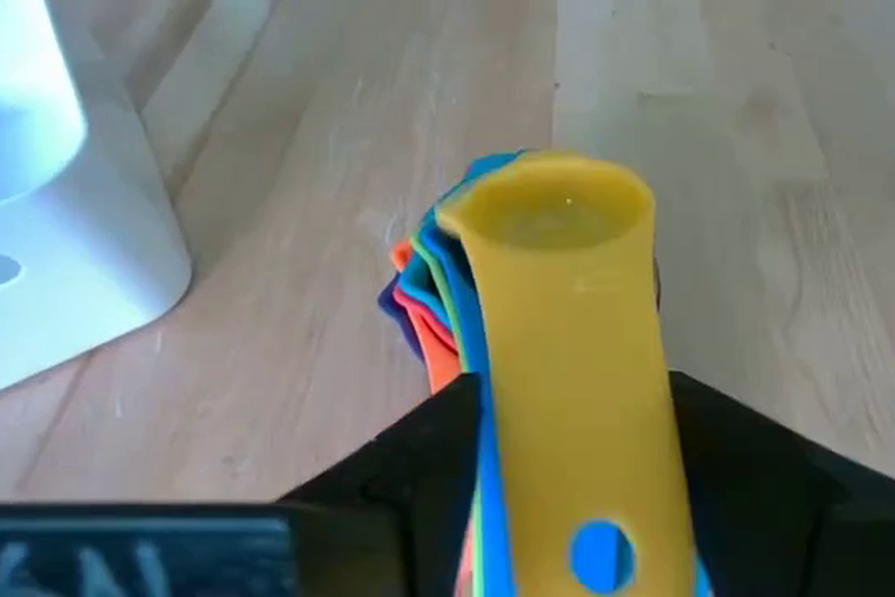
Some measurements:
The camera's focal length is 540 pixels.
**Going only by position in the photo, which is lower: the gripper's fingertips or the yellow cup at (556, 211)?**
the gripper's fingertips

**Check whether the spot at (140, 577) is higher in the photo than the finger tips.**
no

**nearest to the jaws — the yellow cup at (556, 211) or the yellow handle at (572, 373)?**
yellow handle

